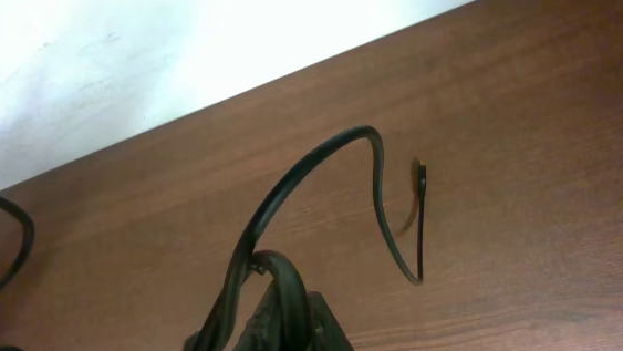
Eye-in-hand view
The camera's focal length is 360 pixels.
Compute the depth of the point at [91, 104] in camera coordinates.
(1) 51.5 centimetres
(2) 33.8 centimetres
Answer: (1) 51.5 centimetres
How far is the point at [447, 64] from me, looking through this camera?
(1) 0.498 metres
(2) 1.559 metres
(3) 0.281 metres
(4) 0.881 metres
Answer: (1) 0.498 metres
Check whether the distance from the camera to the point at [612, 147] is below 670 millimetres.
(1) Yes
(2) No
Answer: (1) Yes
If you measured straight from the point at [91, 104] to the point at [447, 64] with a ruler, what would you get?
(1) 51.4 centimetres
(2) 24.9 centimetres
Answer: (1) 51.4 centimetres
